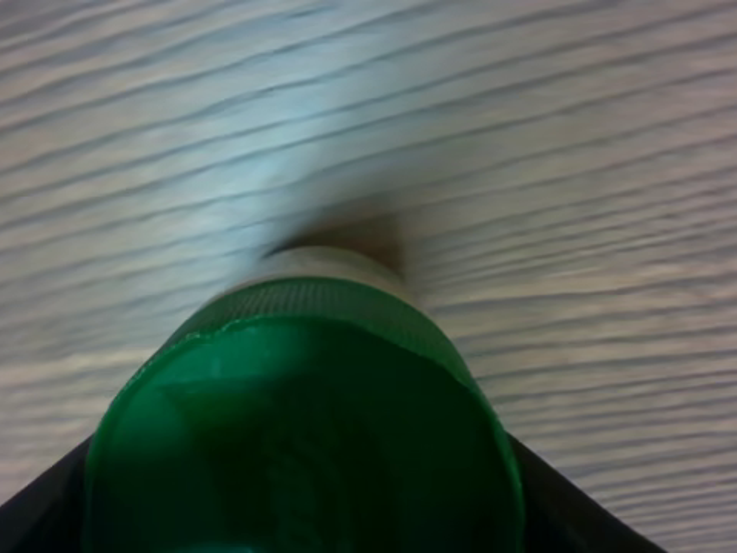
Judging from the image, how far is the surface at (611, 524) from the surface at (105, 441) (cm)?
It comes to 7.0 cm.
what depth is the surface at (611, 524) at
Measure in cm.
Roughly 7.2 cm from the viewpoint.
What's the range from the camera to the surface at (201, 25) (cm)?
I'd say 15.1 cm.
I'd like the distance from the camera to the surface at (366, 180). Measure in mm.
Estimated at 165 mm.
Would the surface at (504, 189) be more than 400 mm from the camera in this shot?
nope
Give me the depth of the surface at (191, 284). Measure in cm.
The surface at (191, 284) sits about 16.7 cm away.
